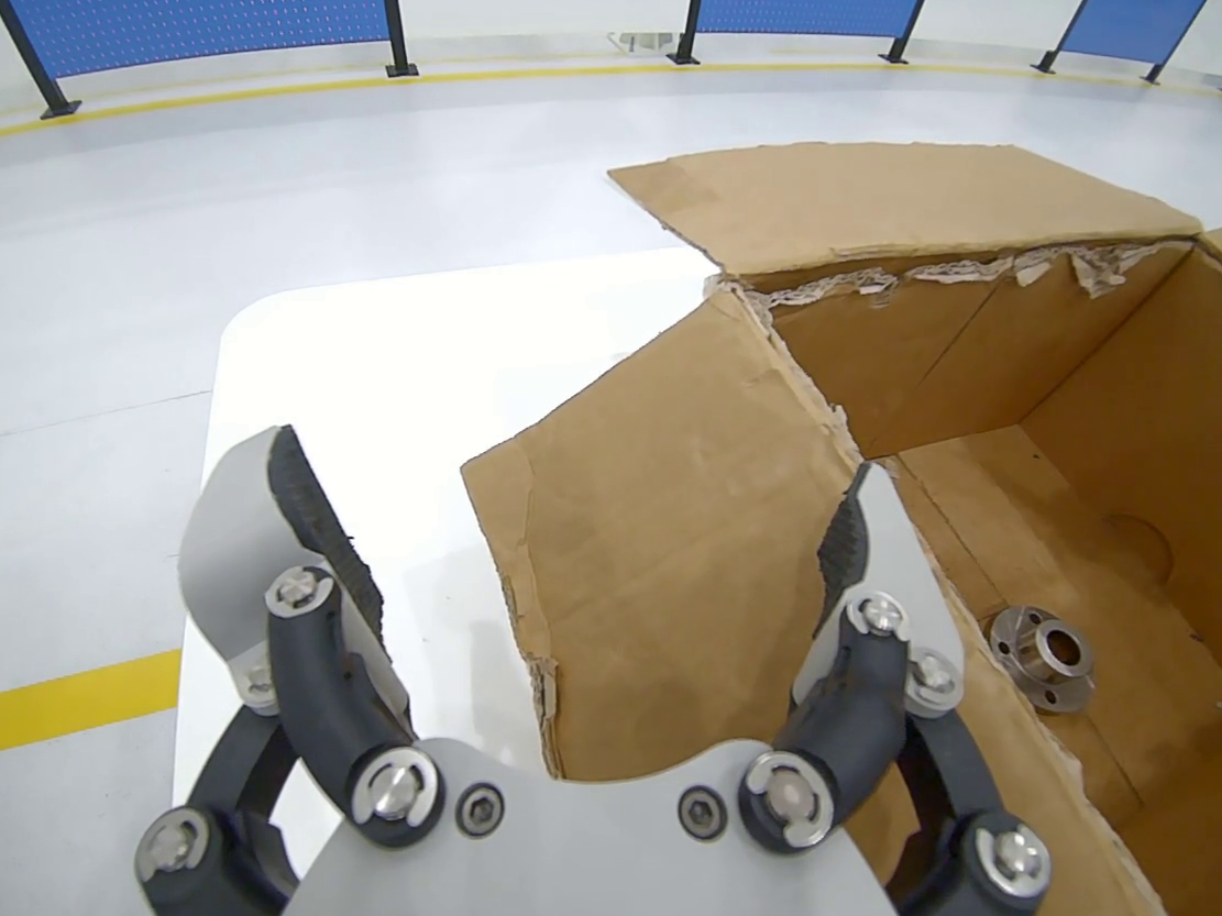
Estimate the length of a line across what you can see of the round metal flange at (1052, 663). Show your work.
Physical size ~ 5.8 cm
Edge pixels: (1009, 608), (1085, 705)
Size in the image = sqrt((1085 - 1009)**2 + (705 - 608)**2) = 123 px
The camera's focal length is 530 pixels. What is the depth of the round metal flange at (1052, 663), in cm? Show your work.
Distance from the camera = focal length * physical size / size in the image = 530 * 5.8 / 123 = 25.0 cm
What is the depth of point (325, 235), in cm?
149.4
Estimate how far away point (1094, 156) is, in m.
2.45
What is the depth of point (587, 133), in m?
2.01
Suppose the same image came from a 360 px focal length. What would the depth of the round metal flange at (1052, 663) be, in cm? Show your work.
Distance from the camera = focal length * physical size / size in the image = 360 * 5.8 / 123 = 17.0 cm
